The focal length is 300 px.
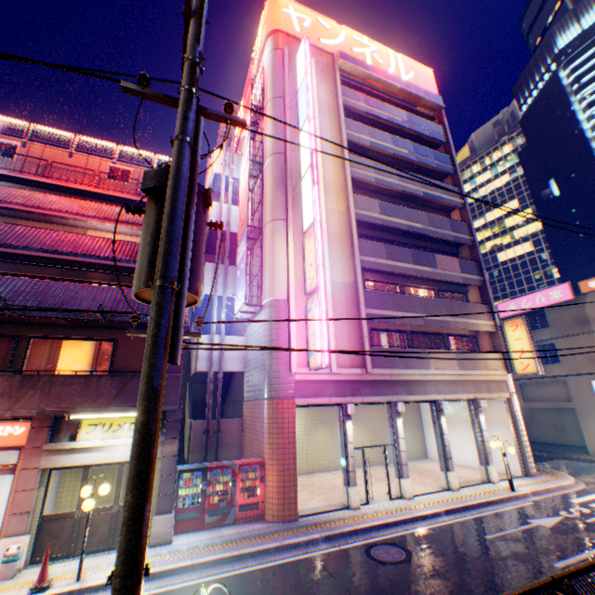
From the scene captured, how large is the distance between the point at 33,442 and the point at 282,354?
8936 mm

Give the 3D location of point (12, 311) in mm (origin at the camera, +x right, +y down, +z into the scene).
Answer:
(-9279, 469, 9688)

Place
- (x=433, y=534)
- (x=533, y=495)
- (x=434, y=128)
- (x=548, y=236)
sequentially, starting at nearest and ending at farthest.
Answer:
(x=433, y=534) → (x=533, y=495) → (x=434, y=128) → (x=548, y=236)

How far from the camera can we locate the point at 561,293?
24.5 meters

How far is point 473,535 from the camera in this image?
33.9 ft

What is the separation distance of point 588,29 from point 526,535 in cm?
7564

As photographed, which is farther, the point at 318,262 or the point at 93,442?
the point at 318,262

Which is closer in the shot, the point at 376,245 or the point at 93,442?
the point at 93,442

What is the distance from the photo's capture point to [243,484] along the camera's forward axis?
11.9 m

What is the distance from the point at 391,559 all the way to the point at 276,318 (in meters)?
9.39

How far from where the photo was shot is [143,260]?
3.55m

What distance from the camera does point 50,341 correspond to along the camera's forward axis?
1109 cm

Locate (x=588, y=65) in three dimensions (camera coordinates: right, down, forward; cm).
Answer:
(4696, -3738, 4794)

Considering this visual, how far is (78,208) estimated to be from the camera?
1568 cm

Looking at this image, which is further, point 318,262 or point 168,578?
point 318,262

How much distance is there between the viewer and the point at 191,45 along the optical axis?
3996 mm

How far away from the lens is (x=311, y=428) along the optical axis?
2047cm

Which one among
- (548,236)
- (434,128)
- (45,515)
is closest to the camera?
(45,515)

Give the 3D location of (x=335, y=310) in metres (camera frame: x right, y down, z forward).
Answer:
(1.94, 0.69, 15.29)

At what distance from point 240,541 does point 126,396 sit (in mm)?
6127

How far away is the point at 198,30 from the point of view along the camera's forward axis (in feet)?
13.5

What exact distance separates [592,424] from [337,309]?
74.5 feet

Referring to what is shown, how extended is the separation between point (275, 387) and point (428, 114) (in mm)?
27542
